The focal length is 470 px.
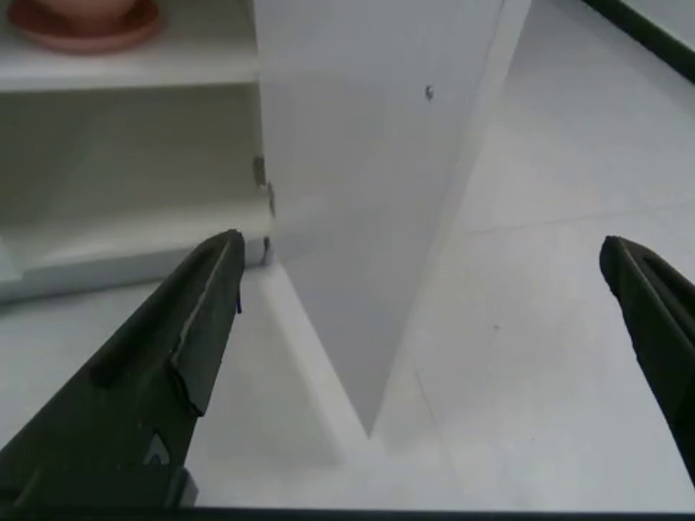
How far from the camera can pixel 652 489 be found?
2.202 ft

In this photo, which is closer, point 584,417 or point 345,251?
point 345,251

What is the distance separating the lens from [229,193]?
0.835 meters

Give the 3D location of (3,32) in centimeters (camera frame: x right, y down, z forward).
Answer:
(-40.7, -27.2, 59.1)

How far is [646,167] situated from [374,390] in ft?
3.612

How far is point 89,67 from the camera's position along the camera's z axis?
559 mm

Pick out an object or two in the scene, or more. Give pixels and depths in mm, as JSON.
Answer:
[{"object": "plate", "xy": [84, 42], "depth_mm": 568}]

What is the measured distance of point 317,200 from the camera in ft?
1.703

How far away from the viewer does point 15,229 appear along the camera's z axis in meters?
0.749

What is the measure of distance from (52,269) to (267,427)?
1.418 feet

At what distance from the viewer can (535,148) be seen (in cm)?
119.9

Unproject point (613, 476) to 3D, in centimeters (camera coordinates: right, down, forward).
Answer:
(41.0, 33.5, 68.1)

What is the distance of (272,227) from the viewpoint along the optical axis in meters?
0.783

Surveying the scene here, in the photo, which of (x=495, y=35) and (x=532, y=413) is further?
(x=532, y=413)

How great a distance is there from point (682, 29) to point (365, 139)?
1813mm

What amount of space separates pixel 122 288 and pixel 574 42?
1694mm

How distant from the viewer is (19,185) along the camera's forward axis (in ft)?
2.640
